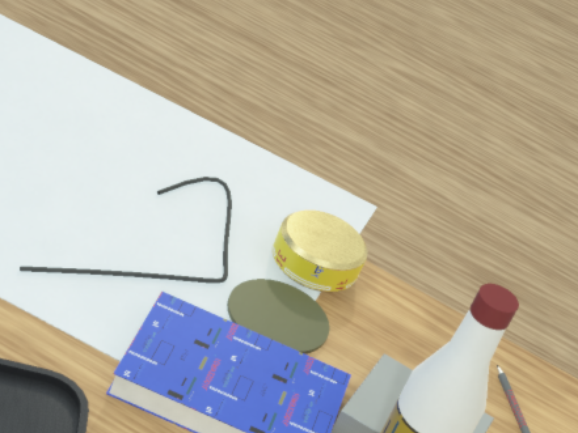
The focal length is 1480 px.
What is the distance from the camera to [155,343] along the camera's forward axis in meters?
1.194

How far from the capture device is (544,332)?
2.711 m

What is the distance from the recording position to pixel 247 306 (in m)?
1.302

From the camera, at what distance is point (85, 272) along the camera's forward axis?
1.268 m

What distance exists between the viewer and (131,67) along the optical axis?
2.965 meters

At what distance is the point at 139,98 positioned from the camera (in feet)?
4.985

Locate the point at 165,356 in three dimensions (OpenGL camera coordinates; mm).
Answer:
(-98, -112, -1186)

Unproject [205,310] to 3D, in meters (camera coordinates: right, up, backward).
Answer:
(-0.070, -0.079, -1.247)

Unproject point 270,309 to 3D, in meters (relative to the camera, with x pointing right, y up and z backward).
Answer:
(-0.016, -0.082, -1.310)

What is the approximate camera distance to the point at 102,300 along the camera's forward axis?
125.1 cm

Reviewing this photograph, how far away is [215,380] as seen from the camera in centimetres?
118.3

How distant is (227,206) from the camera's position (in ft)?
4.645
